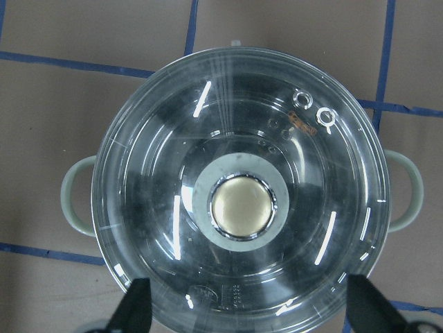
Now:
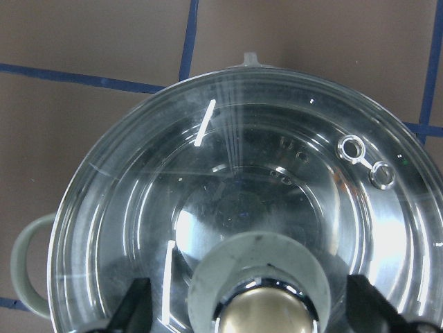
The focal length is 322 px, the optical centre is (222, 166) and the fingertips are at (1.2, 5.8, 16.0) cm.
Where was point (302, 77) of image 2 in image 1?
[271, 52]
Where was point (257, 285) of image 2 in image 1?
[237, 176]
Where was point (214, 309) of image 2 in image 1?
[209, 198]
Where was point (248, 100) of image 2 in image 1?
[232, 70]
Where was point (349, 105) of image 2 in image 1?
[304, 72]
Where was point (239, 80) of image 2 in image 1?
[226, 55]
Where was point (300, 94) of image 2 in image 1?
[270, 65]
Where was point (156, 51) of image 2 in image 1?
[164, 45]
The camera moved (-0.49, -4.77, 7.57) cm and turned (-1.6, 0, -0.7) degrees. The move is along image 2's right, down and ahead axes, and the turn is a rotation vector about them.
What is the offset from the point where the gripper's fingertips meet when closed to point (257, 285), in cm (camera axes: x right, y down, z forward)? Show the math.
In image 1: (237, 176)
Lens distortion: small
Corrected for the turn = (237, 176) rotated by (1.6, 0, 0.7) degrees = (237, 167)
Shift in y = 167 - 285 = -118 px
Pixels from centre = 167 - 166 = 1 px
Depth = (focal length · move down - pixels from centre · move ahead) / shift = (322 · (-4.77) - 1 · 7.57) / (-118) = (-1535.94 - 7.57) / (-118) = -1543.51 / (-118) = 13.1 cm
Right of the camera = (x - centre x) · depth / focal length = (257 - 222) · 13.1 / 322 = 1.4 cm
Down from the camera = (y - centre y) · depth / focal length = (285 - 166) · 13.1 / 322 = 4.8 cm
Offset = (right, down, depth) - fingertips = (1.4, 4.8, 13.1) - (1.2, 5.8, 16.0) = (0.2, -1.0, -2.9) cm
Between the fingers? maybe
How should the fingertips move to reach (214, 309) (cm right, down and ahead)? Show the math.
In image 1: (209, 198)
Lens distortion: small
Corrected for the turn = (209, 198) rotated by (1.6, 0, 0.7) degrees = (209, 189)
Shift in y = 189 - 309 = -120 px
Pixels from centre = 189 - 166 = 23 px
Depth = (focal length · move down - pixels from centre · move ahead) / shift = (322 · (-4.77) - 23 · 7.57) / (-120) = (-1535.94 - 174.11) / (-120) = -1710.05 / (-120) = 14.3 cm
Right of the camera = (x - centre x) · depth / focal length = (214 - 222) · 14.3 / 322 = -0.4 cm
Down from the camera = (y - centre y) · depth / focal length = (309 - 166) · 14.3 / 322 = 6.4 cm
Offset = (right, down, depth) - fingertips = (-0.4, 6.4, 14.3) - (1.2, 5.8, 16.0) = (-1.6, 0.6, -1.7) cm
Between the fingers? yes
